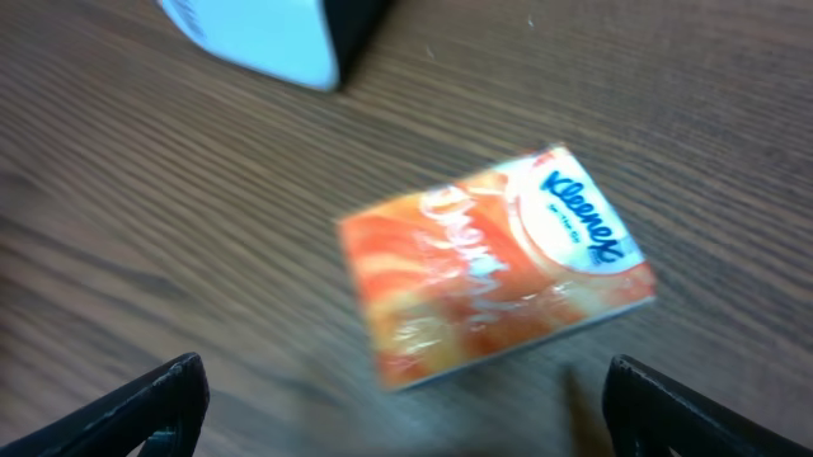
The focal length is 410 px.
Can you tell whether the packet @ 496,259 is broader than 3 cm? Return a boolean. -> True
So how long's the packet @ 496,259? (in cm) Roughly is fine. -> I'd say 7 cm.
